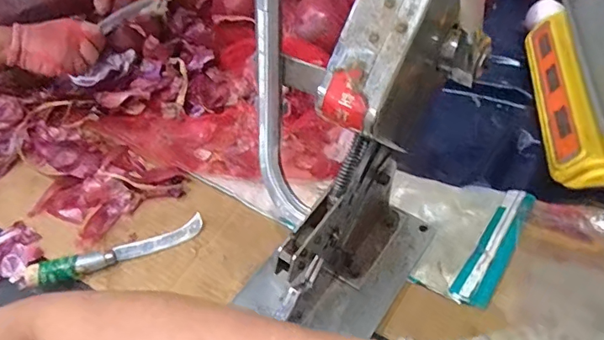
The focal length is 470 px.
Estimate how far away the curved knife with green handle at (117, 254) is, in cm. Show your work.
Opposite edges: (20, 282), (203, 224)
Real size: about 22.6 cm
Size in pixels = sqrt((203 - 20)^2 + (282 - 224)^2) = 192 px
Depth = focal length * real size / size in pixels = 470 * 22.6 / 192 = 55.3 cm
